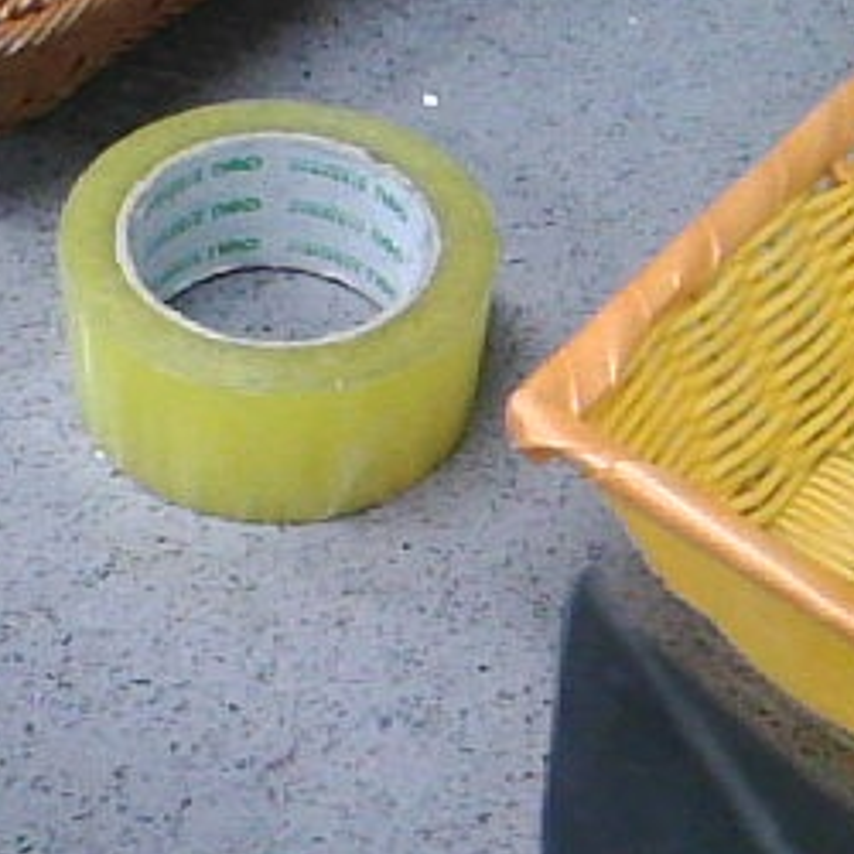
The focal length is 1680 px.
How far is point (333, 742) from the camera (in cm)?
37.3
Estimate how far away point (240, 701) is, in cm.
38.1
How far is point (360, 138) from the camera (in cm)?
45.0
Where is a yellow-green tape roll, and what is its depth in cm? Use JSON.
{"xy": [240, 428], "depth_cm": 39.5}
